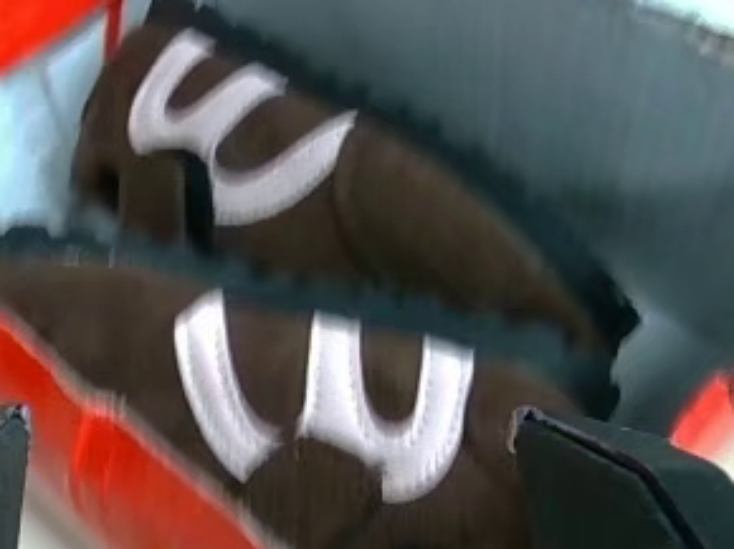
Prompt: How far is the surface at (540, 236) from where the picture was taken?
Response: 22.3 centimetres.

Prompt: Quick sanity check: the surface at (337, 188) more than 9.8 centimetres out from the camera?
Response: Yes.

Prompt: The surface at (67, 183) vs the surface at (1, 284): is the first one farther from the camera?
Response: Yes.

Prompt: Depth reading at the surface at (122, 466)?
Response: 17.1 centimetres.

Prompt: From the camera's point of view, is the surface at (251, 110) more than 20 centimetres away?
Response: Yes.

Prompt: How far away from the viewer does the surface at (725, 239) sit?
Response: 24.5 centimetres.

